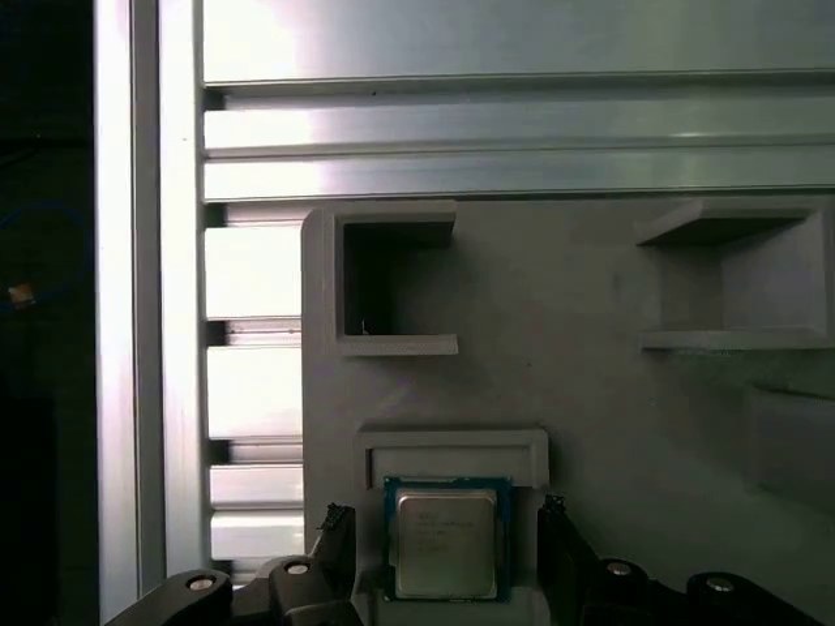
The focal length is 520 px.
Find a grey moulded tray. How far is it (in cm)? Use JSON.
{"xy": [746, 274], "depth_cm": 15.1}
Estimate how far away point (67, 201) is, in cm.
103.4
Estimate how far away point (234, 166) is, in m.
0.17
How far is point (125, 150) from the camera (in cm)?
17.3
